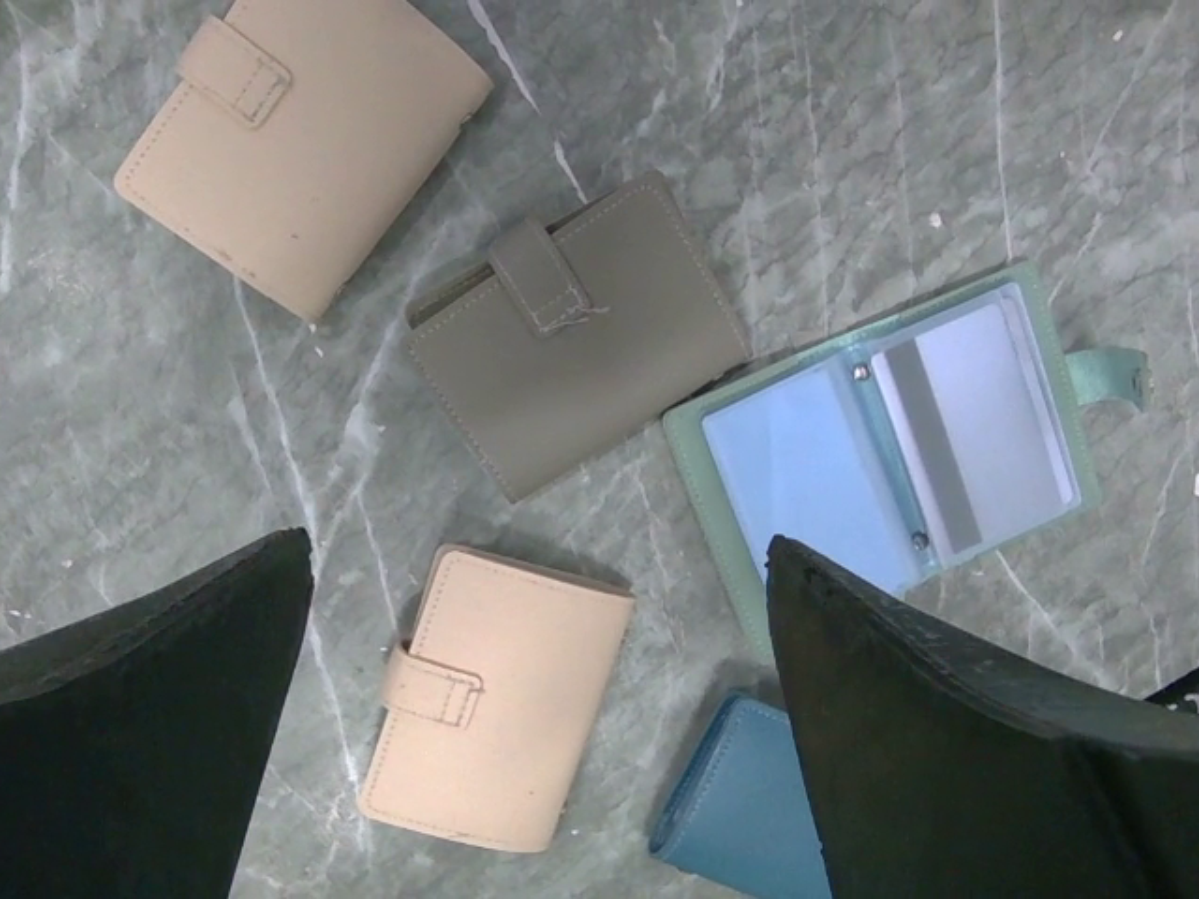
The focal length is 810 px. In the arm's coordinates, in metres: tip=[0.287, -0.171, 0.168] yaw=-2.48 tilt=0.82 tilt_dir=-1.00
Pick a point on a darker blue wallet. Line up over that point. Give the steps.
Darker blue wallet: at (733, 832)
Spot straight below the gripper: (511, 476)
Offset right in the picture ~ 0.086 m
Offset up in the picture ~ -0.137 m
Picture right, in the arm's axes = (cos(yaw), sin(yaw)) = (cos(-2.48), sin(-2.48)) = (-0.789, -0.614)
Picture up, in the arm's axes = (-sin(yaw), cos(yaw)) = (0.614, -0.789)
Move = offset right * picture right + offset up * picture up = 0.086 * (-0.789, -0.614) + (-0.137) * (0.614, -0.789) = (-0.152, 0.055) m
New position = tip + move = (0.287, -0.171) + (-0.152, 0.055) = (0.135, -0.116) m
Distance to move = sqrt((-0.152)**2 + 0.055**2) = 0.162 m
Already lined up (within 0.02 m)? 0.162 >= 0.02, so no
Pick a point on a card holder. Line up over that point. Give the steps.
Card holder: at (497, 678)
Spot straight below the gripper: (511, 476)
Offset right in the picture ~ -0.005 m
Offset up in the picture ~ -0.073 m
Picture right, in the arm's axes = (cos(yaw), sin(yaw)) = (cos(-2.48), sin(-2.48)) = (-0.789, -0.614)
Picture up, in the arm's axes = (-sin(yaw), cos(yaw)) = (0.614, -0.789)
Move = offset right * picture right + offset up * picture up = -0.005 * (-0.789, -0.614) + (-0.073) * (0.614, -0.789) = (-0.041, 0.061) m
New position = tip + move = (0.287, -0.171) + (-0.041, 0.061) = (0.246, -0.110) m
Distance to move = sqrt((-0.041)**2 + 0.061**2) = 0.073 m
Already lined up (within 0.02 m)? 0.073 >= 0.02, so no
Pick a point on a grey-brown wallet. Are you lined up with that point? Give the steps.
Grey-brown wallet: at (585, 328)
Spot straight below the gripper: (511, 476)
Offset right in the picture ~ 0.025 m
Offset up in the picture ~ 0.052 m
Picture right, in the arm's axes = (cos(yaw), sin(yaw)) = (cos(-2.48), sin(-2.48)) = (-0.789, -0.614)
Picture up, in the arm's axes = (-sin(yaw), cos(yaw)) = (0.614, -0.789)
Move = offset right * picture right + offset up * picture up = 0.025 * (-0.789, -0.614) + 0.052 * (0.614, -0.789) = (0.012, -0.056) m
New position = tip + move = (0.287, -0.171) + (0.012, -0.056) = (0.299, -0.227) m
Distance to move = sqrt(0.012**2 + (-0.056)**2) = 0.057 m
Lined up (within 0.02 m)? 0.057 >= 0.02, so no
